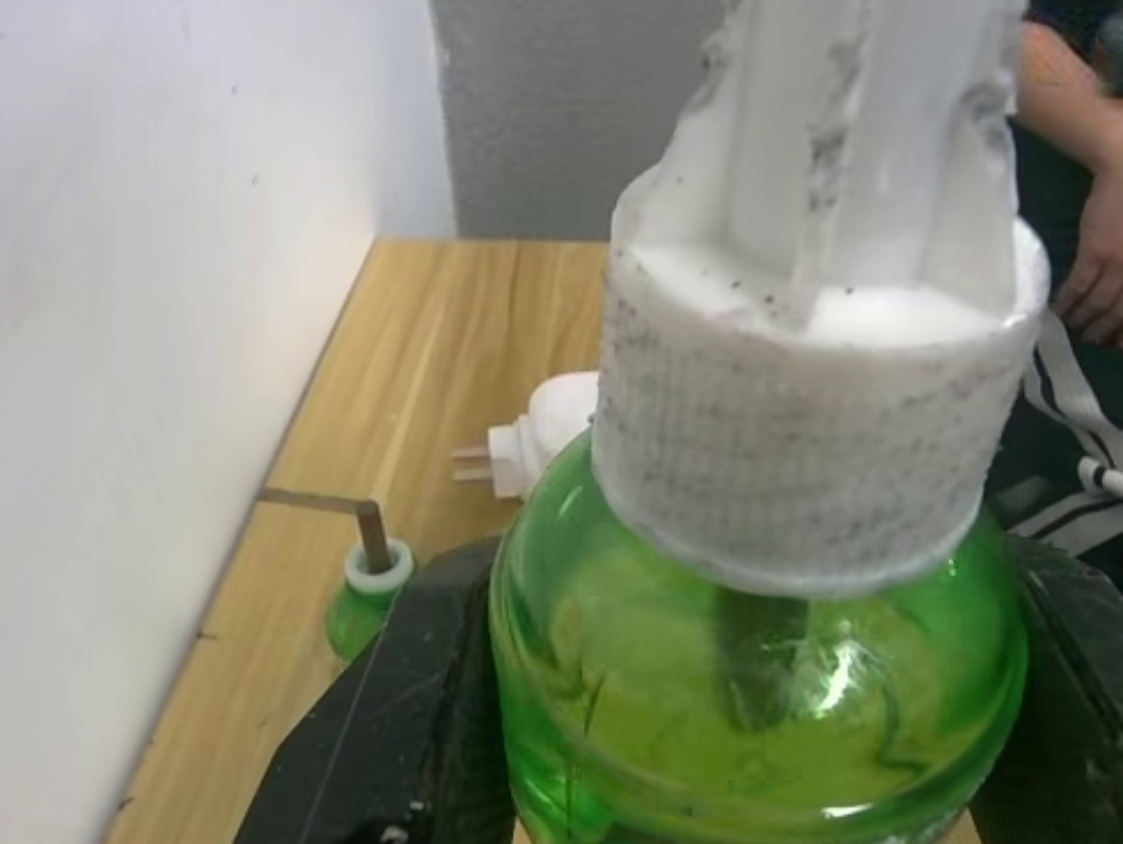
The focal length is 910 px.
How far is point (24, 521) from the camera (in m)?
0.239
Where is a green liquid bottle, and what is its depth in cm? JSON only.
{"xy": [739, 767], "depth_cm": 6.1}
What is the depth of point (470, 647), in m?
0.071
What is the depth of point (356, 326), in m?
0.471
